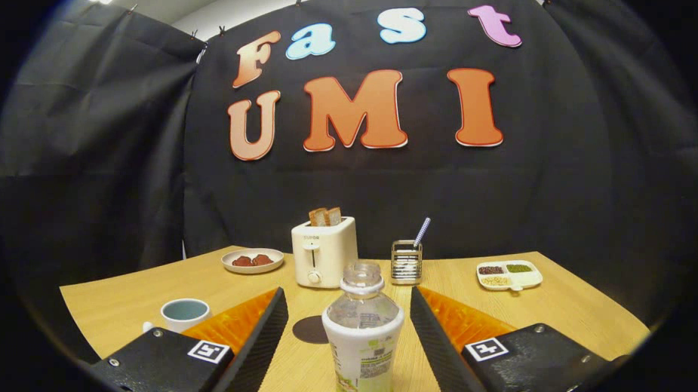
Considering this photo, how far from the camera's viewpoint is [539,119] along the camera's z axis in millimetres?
583

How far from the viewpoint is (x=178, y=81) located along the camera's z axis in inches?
42.07

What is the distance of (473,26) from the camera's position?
622 millimetres

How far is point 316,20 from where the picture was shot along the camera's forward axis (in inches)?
33.68

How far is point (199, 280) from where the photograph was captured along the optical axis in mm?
534

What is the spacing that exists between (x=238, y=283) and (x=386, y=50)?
95.9 centimetres

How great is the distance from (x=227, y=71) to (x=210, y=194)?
0.76 m

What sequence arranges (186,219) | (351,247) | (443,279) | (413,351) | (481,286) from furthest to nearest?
(186,219)
(351,247)
(443,279)
(481,286)
(413,351)

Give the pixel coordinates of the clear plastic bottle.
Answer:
[362,340]

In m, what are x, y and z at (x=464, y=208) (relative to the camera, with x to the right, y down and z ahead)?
(0.347, 0.045, 0.688)

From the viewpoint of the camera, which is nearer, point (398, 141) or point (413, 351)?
point (413, 351)

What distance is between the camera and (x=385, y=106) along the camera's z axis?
0.74m

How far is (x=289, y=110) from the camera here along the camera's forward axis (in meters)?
0.87

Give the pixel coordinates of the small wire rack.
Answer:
[406,262]

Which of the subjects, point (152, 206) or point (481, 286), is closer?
point (481, 286)

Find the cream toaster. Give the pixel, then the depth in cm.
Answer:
(324, 252), 54.6 cm

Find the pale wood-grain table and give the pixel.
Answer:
(555, 321)

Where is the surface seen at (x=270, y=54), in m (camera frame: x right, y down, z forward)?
(-0.370, -0.757, 0.939)

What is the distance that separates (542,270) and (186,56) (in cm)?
210.5

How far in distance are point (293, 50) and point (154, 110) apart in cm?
83.6

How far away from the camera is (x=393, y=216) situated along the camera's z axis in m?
0.76
